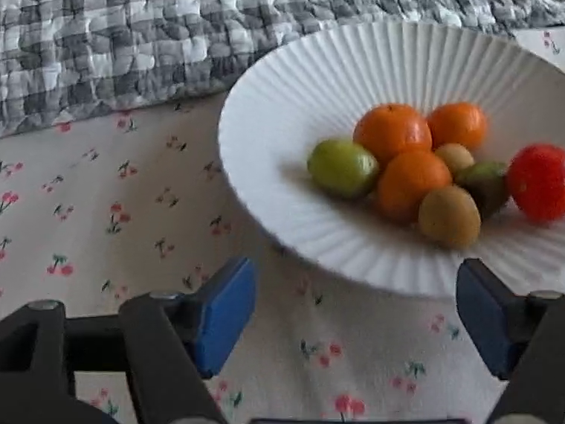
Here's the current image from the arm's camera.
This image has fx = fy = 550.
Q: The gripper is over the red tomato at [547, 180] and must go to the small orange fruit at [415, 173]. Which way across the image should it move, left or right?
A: left
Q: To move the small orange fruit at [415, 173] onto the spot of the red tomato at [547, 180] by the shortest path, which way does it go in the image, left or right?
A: right
